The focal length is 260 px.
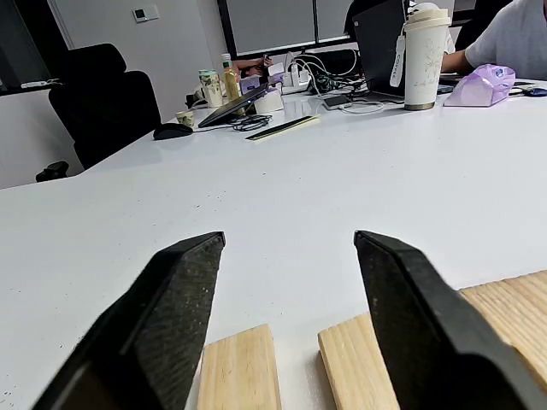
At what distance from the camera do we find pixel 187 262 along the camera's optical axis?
0.072 meters

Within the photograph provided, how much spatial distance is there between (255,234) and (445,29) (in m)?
0.557

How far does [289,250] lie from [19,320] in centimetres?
22.5

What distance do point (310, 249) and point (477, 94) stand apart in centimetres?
54.9

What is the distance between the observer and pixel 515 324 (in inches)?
5.01

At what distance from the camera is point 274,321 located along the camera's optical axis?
171 millimetres

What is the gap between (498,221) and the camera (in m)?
0.228

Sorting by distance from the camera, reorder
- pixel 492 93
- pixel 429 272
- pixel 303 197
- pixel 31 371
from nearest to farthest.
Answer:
pixel 429 272
pixel 31 371
pixel 303 197
pixel 492 93

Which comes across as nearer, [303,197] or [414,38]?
[303,197]

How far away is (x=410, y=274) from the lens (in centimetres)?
6.3

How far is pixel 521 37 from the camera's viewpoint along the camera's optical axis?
2.488 ft

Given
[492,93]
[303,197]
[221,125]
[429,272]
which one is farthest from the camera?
[221,125]

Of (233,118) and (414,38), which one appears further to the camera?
(233,118)

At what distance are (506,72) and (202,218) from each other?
65.5 centimetres

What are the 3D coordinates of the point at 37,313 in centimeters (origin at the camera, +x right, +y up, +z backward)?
(-19.8, -7.5, -20.9)

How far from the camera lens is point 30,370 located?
0.163m

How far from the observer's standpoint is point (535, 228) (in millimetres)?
214

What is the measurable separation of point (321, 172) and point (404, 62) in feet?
1.240

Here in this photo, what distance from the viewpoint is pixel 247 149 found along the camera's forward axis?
0.562 meters

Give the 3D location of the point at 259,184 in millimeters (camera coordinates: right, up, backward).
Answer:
(-31, 54, -382)

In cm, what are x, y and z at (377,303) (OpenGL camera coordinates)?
(3.0, -2.5, -7.9)

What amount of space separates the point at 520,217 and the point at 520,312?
0.141m
